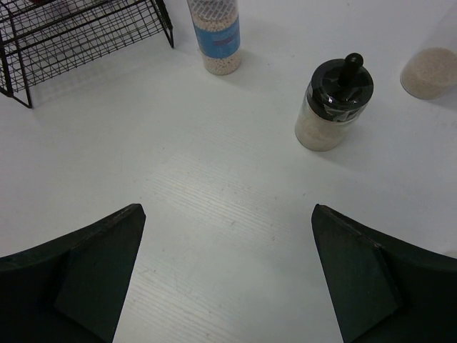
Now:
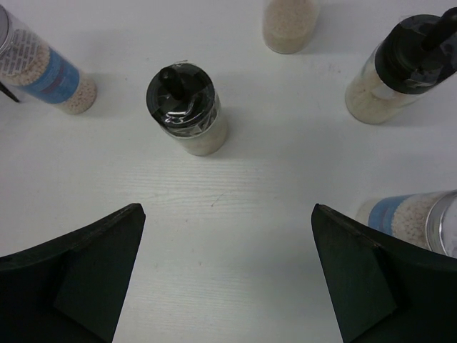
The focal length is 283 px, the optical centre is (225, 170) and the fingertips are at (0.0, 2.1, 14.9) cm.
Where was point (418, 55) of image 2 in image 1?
out of view
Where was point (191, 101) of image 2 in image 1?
[351, 91]
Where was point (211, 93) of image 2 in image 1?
[369, 93]
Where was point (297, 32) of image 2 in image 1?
[440, 81]
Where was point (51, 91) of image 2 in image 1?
[219, 45]
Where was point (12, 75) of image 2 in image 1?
[207, 19]
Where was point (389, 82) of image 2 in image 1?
out of view
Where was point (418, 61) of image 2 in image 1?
out of view
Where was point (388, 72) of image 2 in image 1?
out of view
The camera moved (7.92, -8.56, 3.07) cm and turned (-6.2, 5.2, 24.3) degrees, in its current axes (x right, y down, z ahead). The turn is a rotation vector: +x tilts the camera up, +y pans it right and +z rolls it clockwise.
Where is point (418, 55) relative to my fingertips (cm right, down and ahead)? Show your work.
Same point in image 1: out of view, so can't triangulate
Depth by eye ≈ 22.5 cm
Right of the camera ≈ 15.6 cm
Down from the camera ≈ -9.3 cm
Offset = (right, down, depth) - fingertips = (15.6, -9.3, 22.5) - (0.0, 2.1, 14.9) = (15.6, -11.4, 7.6) cm
Would closing now pinch that exact spot? no
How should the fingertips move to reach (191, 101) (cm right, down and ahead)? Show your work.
Same point in image 1: (351, 91)
Lens distortion: small
Without the rotation = (351, 91) rotated by (6.2, -5.2, -24.3) degrees = (277, 20)
Parallax in x = 277 - 191 = 86 px
Pixels from centre = 277 - 225 = 52 px
Depth = (focal length * move right - pixels from centre * move ahead) / parallax = (283 * 7.92 - 52 * 3.07) / 86 = (2241.36 - 159.64) / 86 = 2081.72 / 86 = 24.2 cm
Right of the camera = (x - centre x) * depth / focal length = (191 - 225) * 24.2 / 283 = -2.9 cm
Down from the camera = (y - centre y) * depth / focal length = (101 - 170) * 24.2 / 283 = -5.9 cm
Offset = (right, down, depth) - fingertips = (-2.9, -5.9, 24.2) - (0.0, 2.1, 14.9) = (-2.9, -8.0, 9.3) cm
Would closing now pinch that exact spot? no
